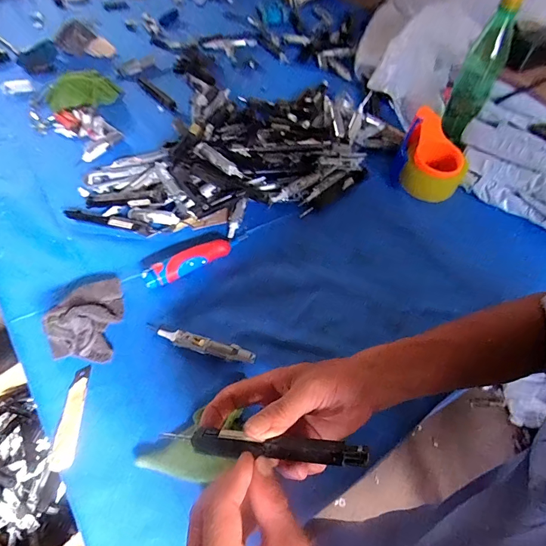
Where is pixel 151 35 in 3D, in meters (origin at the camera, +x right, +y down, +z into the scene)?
(-0.308, -0.599, 0.992)

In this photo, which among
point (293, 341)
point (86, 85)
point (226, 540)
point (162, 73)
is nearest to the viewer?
point (226, 540)

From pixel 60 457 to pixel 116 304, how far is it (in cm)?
19.2

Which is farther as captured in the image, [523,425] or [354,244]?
[523,425]

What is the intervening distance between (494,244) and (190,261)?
475 millimetres

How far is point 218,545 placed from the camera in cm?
19.2

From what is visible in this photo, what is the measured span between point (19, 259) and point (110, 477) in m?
0.352

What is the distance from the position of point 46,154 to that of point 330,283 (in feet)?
1.895

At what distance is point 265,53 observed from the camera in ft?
3.049

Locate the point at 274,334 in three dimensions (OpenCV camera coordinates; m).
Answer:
(0.002, 0.082, 0.459)

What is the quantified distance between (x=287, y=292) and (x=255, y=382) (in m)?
0.195

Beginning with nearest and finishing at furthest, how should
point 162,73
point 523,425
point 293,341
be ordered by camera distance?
point 293,341 < point 162,73 < point 523,425

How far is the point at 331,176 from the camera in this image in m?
0.615

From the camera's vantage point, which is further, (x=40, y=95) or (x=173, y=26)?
(x=173, y=26)

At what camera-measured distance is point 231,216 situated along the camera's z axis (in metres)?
0.574

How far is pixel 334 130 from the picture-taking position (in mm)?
676

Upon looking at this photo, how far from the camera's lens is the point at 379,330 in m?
0.466

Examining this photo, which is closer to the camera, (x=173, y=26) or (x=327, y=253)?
(x=327, y=253)

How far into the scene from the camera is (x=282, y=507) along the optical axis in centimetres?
22.6

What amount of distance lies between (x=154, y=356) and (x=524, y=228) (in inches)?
23.67

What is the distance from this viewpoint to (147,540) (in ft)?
1.065

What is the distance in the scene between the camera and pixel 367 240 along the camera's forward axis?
0.570 m

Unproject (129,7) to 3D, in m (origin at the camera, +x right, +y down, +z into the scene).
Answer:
(-0.391, -0.722, 1.077)
